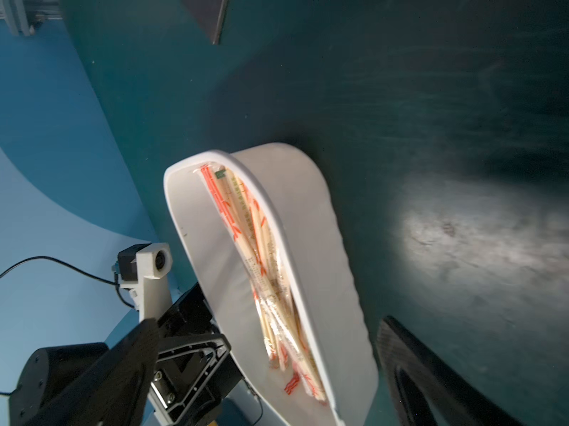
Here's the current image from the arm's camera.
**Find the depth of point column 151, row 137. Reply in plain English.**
Point column 151, row 137 sits about 345 mm away.

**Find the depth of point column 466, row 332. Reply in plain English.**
Point column 466, row 332 sits about 146 mm away.

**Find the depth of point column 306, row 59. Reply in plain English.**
Point column 306, row 59 sits about 140 mm away.

